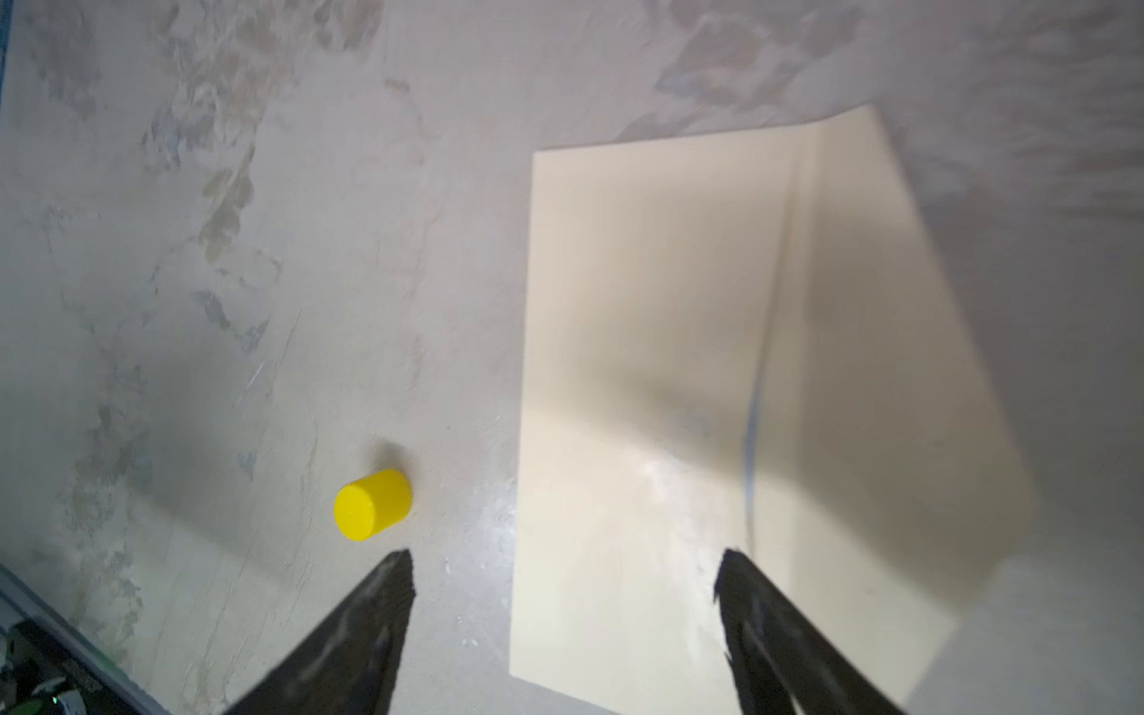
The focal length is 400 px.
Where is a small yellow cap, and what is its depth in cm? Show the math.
Pixel: (375, 500)
Edges: (359, 479), (385, 527)
Span in the image = √((385 - 359)² + (527 - 479)²) = 55 px
Physical span ≈ 2.4 cm
Distance = focal length · physical span / span in the image = 400 · 2.4 / 55 = 17.5 cm
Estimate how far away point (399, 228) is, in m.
0.205
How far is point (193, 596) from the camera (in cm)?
25.8
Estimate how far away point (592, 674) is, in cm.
17.0
